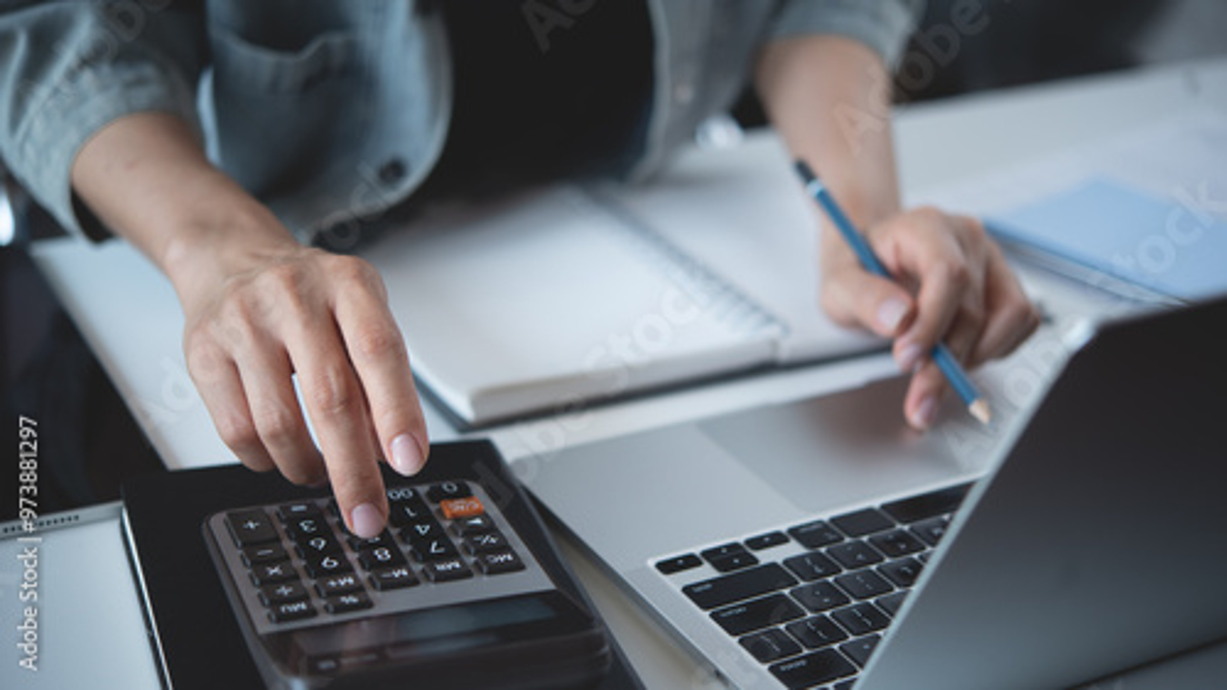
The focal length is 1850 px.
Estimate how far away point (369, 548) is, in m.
0.688
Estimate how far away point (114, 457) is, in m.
0.777
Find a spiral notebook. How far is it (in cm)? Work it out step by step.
Position in the image: (612, 288)
Edge pixels: (401, 322), (813, 259)
Apparent size = sqrt((813 - 401)^2 + (322 - 259)^2) = 417 px
Physical size ≈ 21.2 cm
Distance from the camera = focal length * physical size / apparent size = 1850 * 21.2 / 417 = 94.1 cm
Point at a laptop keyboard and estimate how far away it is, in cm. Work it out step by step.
Position in the image: (820, 585)
Edge pixels: (720, 627), (970, 484)
Apparent size = sqrt((970 - 720)^2 + (627 - 484)^2) = 288 px
Physical size ≈ 11.1 cm
Distance from the camera = focal length * physical size / apparent size = 1850 * 11.1 / 288 = 71.3 cm
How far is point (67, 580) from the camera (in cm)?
70.7
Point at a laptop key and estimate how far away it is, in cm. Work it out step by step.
Position in the image: (739, 585)
Edge pixels: (683, 593), (796, 578)
Apparent size = sqrt((796 - 683)^2 + (593 - 578)^2) = 114 px
Physical size ≈ 4.4 cm
Distance from the camera = focal length * physical size / apparent size = 1850 * 4.4 / 114 = 71.4 cm
